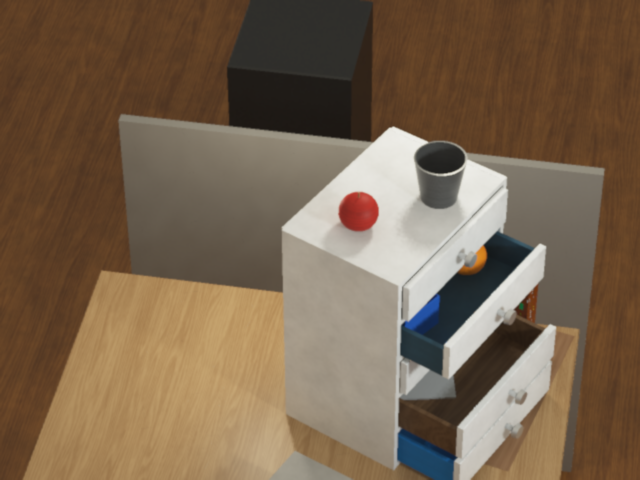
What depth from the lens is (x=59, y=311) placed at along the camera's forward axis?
496.3 centimetres

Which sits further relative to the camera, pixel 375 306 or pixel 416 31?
pixel 416 31

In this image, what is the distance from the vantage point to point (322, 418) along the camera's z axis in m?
3.78

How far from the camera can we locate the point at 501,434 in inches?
147.64

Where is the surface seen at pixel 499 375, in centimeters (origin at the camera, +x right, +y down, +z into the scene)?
(31.3, 23.6, 377.0)

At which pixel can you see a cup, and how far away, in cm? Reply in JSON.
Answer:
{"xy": [439, 173], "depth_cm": 360.9}

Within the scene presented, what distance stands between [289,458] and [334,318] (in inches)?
10.06

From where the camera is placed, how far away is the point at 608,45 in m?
5.70

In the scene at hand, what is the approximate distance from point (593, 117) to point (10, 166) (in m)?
1.47

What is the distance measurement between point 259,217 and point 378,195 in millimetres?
694

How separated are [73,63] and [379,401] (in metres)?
2.26

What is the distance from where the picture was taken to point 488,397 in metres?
3.63

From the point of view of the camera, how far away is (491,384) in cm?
375.4

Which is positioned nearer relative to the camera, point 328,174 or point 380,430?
point 380,430

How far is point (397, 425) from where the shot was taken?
367.2cm

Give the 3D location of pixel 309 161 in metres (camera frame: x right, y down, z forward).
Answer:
(-0.020, -0.150, 4.143)

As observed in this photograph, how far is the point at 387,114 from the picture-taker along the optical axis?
216.11 inches

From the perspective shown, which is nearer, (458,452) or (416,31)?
(458,452)
